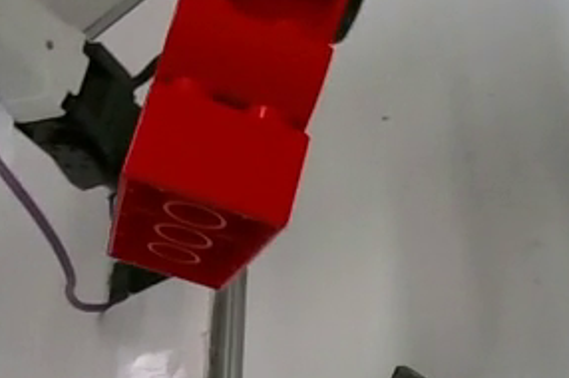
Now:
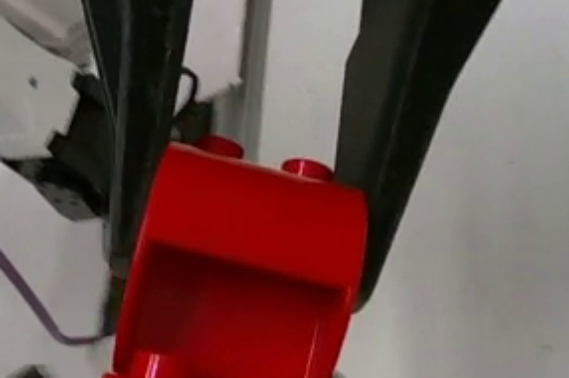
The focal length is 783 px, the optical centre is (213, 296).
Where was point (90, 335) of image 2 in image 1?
[102, 302]
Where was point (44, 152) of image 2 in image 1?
[58, 111]
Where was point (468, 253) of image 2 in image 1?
[456, 176]
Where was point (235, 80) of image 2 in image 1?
hidden
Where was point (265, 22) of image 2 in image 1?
hidden
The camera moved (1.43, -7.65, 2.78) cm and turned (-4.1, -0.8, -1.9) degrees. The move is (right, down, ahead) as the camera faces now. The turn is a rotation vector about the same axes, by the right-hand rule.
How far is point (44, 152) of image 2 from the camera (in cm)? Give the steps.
In image 1: (58, 111)
Lens distortion: small
With the camera's turn undone = (58, 111) rotated by (4.1, 0.8, 1.9) degrees = (74, 46)
Shift in y = 46 - 152 = -106 px
Pixels from centre = 46 - 296 = -250 px
Depth = (focal length * move down - pixels from centre * move ahead) / shift = (783 * (-7.65) - (-250) * 2.78) / (-106) = (-5989.95 - (-695)) / (-106) = -5294.95 / (-106) = 50.0 cm
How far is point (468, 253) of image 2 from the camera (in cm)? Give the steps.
In image 1: (456, 176)
Lens distortion: small
With the camera's turn undone = (456, 176) rotated by (4.1, 0.8, 1.9) degrees = (476, 126)
Shift in y = 126 - 253 = -127 px
Pixels from centre = 126 - 296 = -170 px
Depth = (focal length * move down - pixels from centre * move ahead) / shift = (783 * (-7.65) - (-170) * 2.78) / (-127) = (-5989.95 - (-472.6)) / (-127) = -5517.35 / (-127) = 43.4 cm
